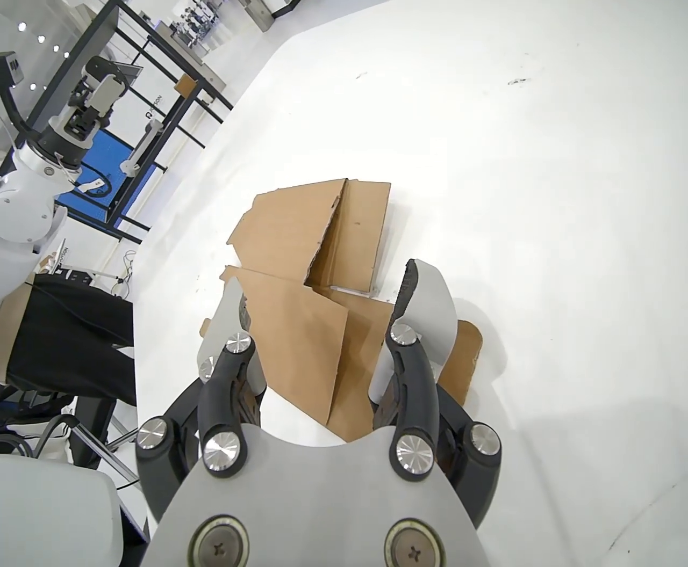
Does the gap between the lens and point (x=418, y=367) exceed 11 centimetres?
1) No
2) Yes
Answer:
1
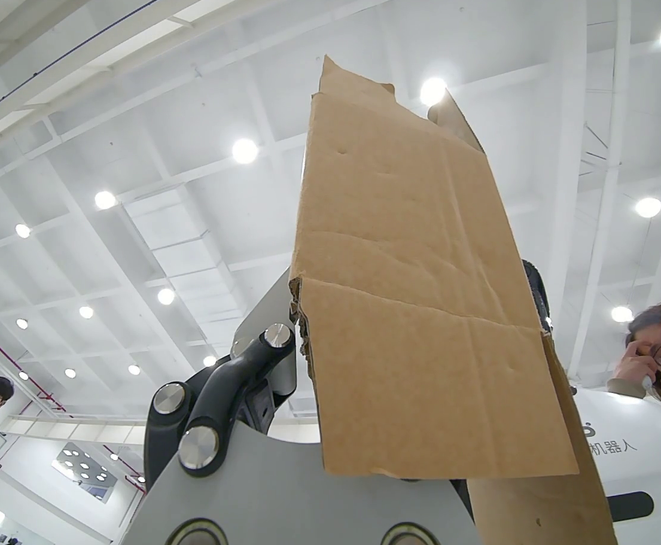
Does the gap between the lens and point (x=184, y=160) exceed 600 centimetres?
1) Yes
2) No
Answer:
2
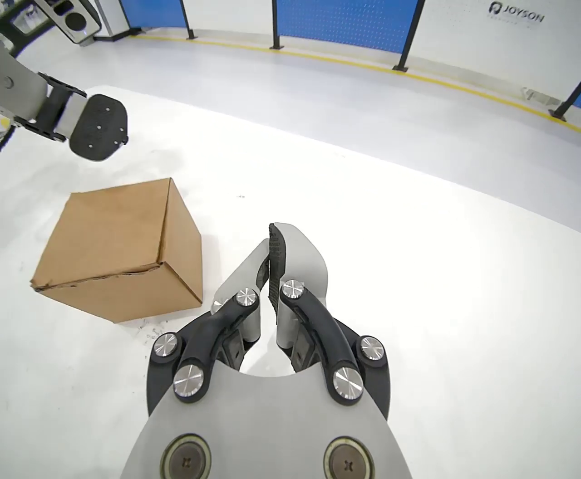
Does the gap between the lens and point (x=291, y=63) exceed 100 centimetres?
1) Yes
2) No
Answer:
1
